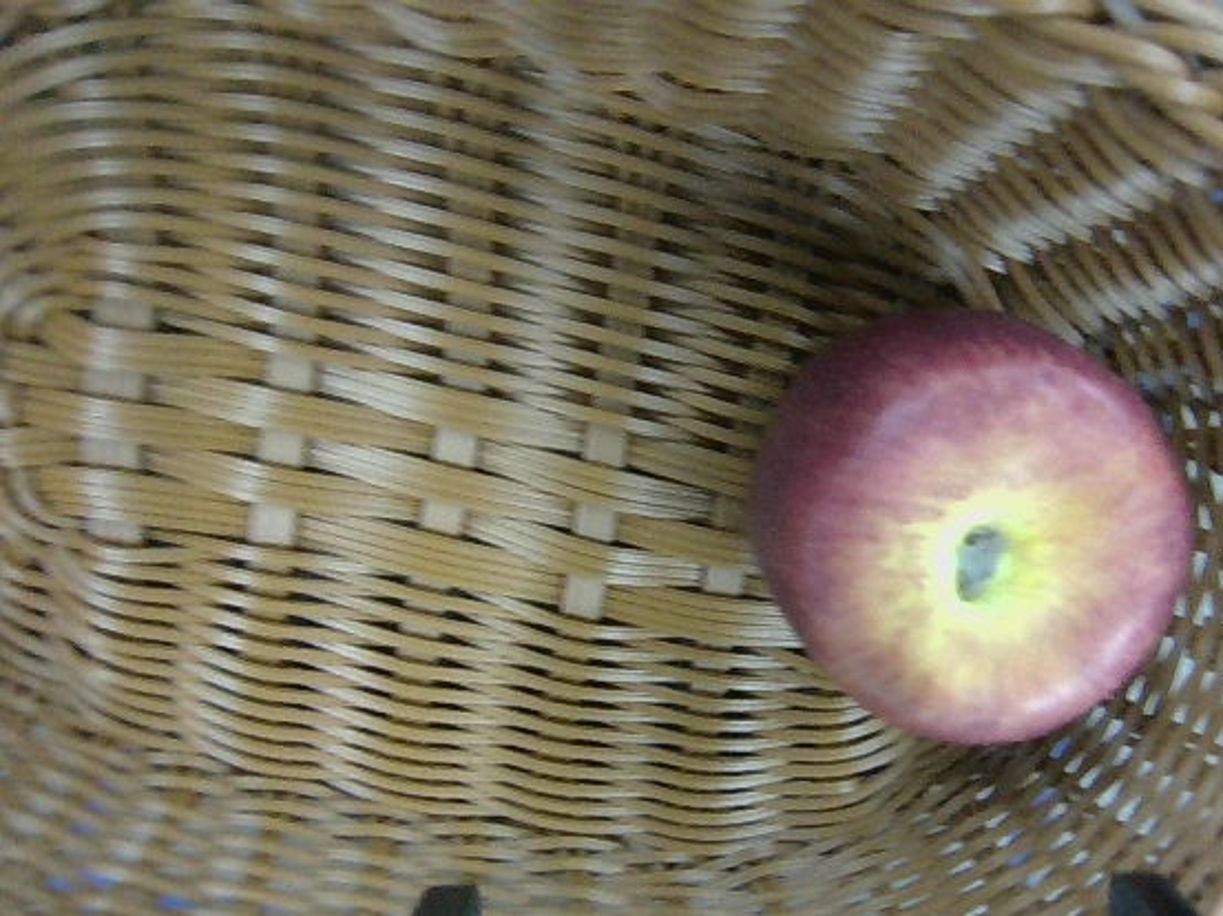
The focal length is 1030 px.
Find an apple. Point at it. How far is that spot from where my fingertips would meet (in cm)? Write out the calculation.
Where the fingertips would meet: pixel (787, 901), depth ≈ 16.0 cm
Apple: pixel (976, 509), depth ≈ 16.8 cm
Ahead = object depth − fingertip depth = 16.8 − 16.0 = 0.8 cm
Right of the fingertips ≈ 3.1 cm
Down from the fingertips ≈ -6.1 cm
Total distance = √(ahead² + right² + down²) = √(0.8² + 3.1² + (-6.1)²) = 6.9 cm
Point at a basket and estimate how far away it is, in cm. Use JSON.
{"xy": [410, 310], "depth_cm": 21.0}
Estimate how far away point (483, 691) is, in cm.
24.2
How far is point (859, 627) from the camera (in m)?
0.172
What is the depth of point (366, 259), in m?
0.208
